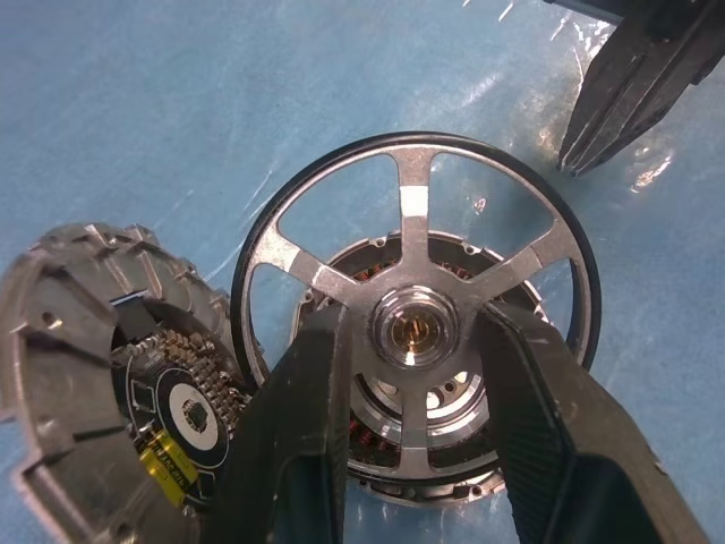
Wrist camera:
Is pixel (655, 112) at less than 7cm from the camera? Nope
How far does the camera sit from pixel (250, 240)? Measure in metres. About 0.096m
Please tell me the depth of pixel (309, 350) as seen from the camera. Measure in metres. About 0.074m
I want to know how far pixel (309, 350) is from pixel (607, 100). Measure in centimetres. About 15.0cm
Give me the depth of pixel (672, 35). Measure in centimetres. About 15.2cm
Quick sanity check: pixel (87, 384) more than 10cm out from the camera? Nope
